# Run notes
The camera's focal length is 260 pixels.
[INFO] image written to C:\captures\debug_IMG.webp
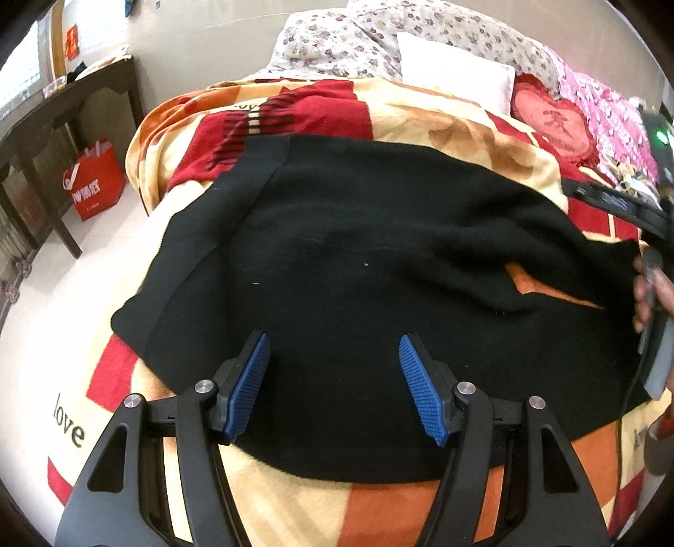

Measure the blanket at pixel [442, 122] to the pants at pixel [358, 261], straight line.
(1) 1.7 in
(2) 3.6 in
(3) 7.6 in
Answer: 3
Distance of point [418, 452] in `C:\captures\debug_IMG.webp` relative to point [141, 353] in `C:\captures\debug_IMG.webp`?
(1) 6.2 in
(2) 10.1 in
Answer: 1
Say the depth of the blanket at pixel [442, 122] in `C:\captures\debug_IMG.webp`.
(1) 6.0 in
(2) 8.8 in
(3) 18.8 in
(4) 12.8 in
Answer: 2
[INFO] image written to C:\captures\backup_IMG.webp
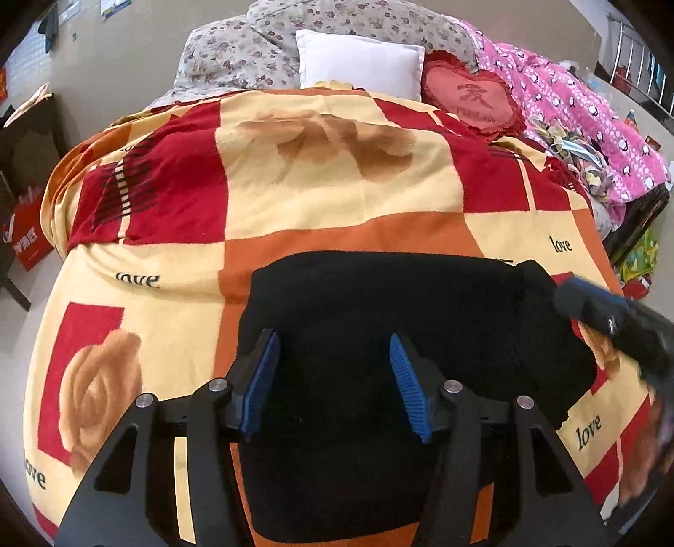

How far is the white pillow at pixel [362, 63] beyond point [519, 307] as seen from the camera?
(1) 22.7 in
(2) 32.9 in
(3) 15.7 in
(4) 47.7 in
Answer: 3
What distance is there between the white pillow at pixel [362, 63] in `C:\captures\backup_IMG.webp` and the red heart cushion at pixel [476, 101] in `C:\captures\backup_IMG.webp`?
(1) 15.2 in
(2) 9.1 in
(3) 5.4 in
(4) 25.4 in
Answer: 1
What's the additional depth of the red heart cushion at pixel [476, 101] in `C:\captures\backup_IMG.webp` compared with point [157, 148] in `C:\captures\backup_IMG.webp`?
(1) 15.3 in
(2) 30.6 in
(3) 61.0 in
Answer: 1
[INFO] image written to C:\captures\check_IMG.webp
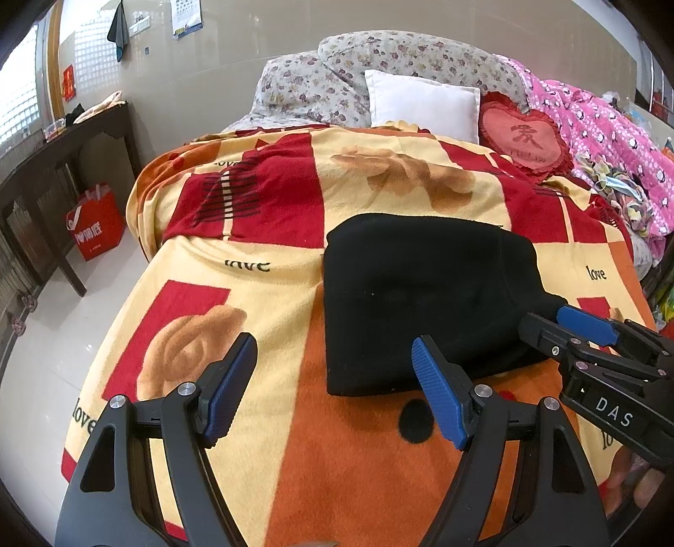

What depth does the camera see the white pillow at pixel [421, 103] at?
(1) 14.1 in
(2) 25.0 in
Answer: 2
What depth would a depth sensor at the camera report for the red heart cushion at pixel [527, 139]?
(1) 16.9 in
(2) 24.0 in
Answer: 2
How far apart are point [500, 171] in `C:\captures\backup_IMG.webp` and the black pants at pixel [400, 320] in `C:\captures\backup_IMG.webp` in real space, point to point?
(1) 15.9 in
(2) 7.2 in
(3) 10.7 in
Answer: 3
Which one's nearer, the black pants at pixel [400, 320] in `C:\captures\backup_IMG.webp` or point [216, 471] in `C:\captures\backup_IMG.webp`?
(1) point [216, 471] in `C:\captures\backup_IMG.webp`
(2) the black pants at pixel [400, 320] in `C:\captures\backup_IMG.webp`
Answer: 1
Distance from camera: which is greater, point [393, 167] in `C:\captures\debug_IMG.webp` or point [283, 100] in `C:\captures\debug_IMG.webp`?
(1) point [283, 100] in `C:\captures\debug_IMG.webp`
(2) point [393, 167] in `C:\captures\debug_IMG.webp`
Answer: 1
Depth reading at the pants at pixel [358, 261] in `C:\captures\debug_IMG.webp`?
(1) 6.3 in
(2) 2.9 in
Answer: 1
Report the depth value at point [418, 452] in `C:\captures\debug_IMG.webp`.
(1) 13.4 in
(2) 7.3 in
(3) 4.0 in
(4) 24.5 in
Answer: 3
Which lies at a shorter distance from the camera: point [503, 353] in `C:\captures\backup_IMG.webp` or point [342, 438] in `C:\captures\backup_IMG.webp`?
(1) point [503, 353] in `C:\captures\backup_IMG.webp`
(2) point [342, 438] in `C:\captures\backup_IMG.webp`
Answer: 2
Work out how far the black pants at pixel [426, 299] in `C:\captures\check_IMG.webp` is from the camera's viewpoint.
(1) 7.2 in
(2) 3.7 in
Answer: 1
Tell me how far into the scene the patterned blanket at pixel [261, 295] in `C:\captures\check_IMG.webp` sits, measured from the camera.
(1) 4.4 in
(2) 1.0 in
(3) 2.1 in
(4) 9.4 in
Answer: 4
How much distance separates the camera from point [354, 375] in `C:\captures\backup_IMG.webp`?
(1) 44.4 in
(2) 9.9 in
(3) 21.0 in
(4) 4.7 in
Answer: 4
